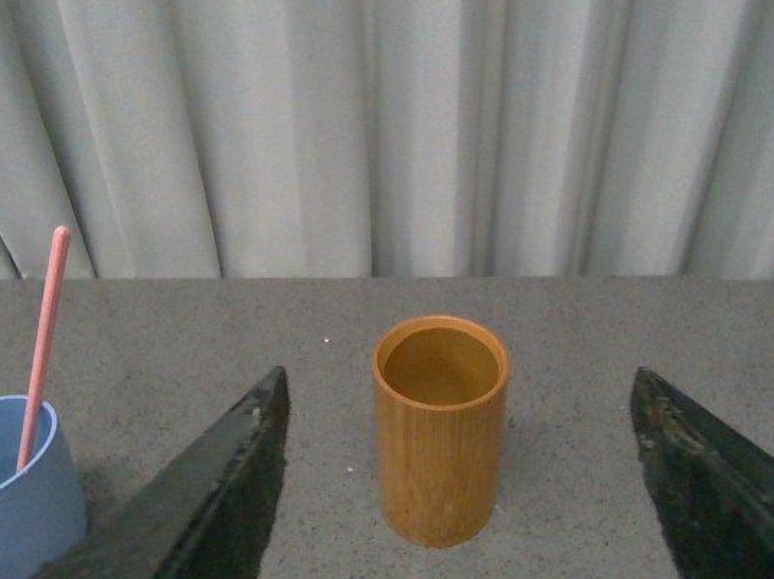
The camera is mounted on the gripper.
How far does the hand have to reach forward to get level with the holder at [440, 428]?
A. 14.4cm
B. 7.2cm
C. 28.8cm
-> A
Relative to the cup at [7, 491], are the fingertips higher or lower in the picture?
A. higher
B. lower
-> A
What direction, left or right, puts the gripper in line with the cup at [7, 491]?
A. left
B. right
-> A
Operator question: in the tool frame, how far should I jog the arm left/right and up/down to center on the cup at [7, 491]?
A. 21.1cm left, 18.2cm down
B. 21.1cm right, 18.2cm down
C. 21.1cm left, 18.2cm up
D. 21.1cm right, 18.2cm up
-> A
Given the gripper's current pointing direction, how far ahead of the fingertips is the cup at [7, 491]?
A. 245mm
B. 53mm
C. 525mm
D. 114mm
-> D
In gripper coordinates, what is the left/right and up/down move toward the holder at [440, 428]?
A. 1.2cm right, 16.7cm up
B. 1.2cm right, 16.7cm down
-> B
